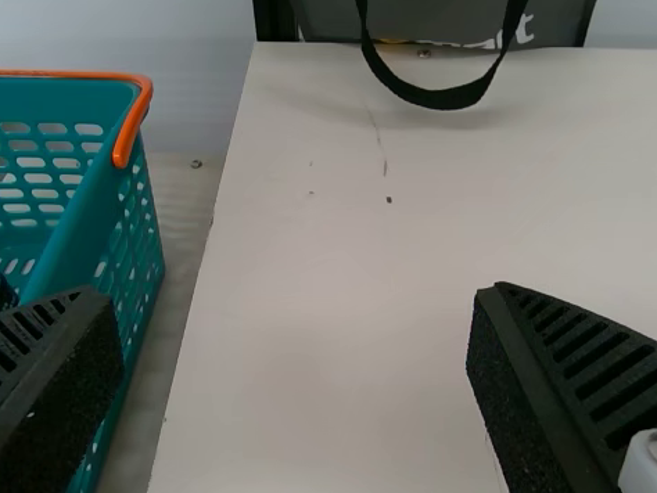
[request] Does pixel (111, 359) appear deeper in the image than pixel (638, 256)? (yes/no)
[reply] no
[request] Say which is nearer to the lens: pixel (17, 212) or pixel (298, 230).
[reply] pixel (298, 230)
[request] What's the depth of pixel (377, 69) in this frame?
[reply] 38.5cm
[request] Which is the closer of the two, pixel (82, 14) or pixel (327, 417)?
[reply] pixel (327, 417)
